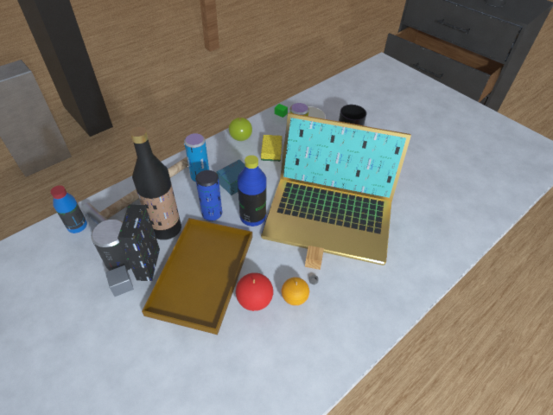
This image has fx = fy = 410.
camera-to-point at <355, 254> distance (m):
0.969
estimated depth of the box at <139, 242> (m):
0.825
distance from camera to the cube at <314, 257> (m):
0.932
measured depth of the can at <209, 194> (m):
0.961
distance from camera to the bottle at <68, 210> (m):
0.944
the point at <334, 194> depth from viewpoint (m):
1.090
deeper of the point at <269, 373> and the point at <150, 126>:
point at <150, 126>
